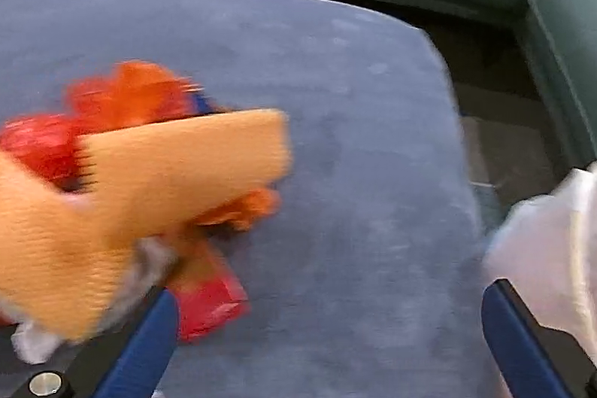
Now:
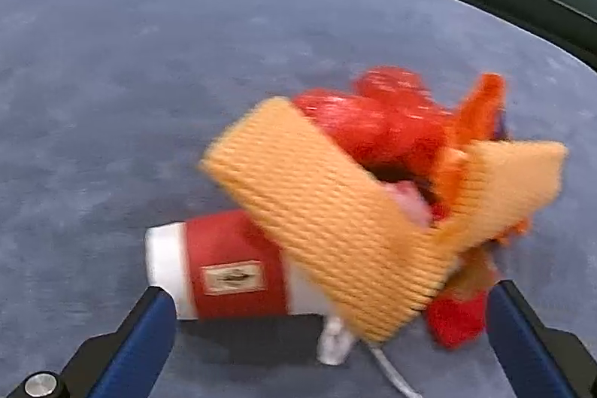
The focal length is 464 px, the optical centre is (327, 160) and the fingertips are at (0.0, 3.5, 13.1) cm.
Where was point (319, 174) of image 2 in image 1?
out of view
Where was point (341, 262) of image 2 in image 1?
[10, 269]
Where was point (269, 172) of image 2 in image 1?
out of view
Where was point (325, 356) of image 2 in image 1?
[25, 356]
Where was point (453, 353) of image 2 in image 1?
[193, 347]
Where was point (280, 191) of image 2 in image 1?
out of view
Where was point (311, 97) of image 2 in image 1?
[11, 124]
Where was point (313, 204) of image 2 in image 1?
out of view
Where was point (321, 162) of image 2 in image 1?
out of view
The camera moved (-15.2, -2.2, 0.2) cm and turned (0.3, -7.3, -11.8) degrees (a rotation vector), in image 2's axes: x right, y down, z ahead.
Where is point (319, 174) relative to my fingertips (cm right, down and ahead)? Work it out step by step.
Same point in image 1: out of view, so can't triangulate
Depth ~ 22.1 cm
Right of the camera = (x - centre x) * depth / focal length = (319 - 327) * 22.1 / 464 = -0.4 cm
Down from the camera = (y - centre y) * depth / focal length = (174 - 160) * 22.1 / 464 = 0.7 cm
From the fingertips = (right, down, depth) - fingertips = (-0.4, 0.7, 22.1) - (0.0, 3.5, 13.1) = (-0.4, -2.8, 9.0) cm
Would the fingertips close on that exact spot? no
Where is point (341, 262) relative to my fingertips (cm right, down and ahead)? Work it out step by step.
Same point in image 1: (10, 269)
Lens distortion: too large to triangulate
Depth ~ 21.1 cm
Right of the camera = (x - centre x) * depth / focal length = (341 - 327) * 21.1 / 464 = 0.6 cm
Down from the camera = (y - centre y) * depth / focal length = (262 - 160) * 21.1 / 464 = 4.6 cm
From the fingertips = (right, down, depth) - fingertips = (0.6, 4.6, 21.1) - (0.0, 3.5, 13.1) = (0.6, 1.1, 8.0) cm
Would the fingertips close on that exact spot? no
